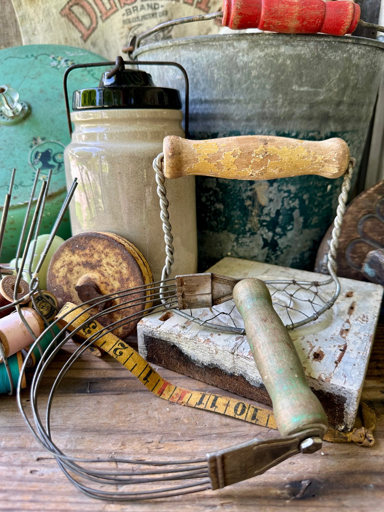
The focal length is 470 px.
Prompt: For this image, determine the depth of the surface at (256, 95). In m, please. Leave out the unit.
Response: 0.394

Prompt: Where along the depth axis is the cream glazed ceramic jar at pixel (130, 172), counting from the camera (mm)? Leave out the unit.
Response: 360

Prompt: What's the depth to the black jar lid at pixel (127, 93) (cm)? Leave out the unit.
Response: 34.6

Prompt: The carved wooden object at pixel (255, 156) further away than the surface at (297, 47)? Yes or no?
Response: no

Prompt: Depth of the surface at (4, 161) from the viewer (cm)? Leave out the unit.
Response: 47.8

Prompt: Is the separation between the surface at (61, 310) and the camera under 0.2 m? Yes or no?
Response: no

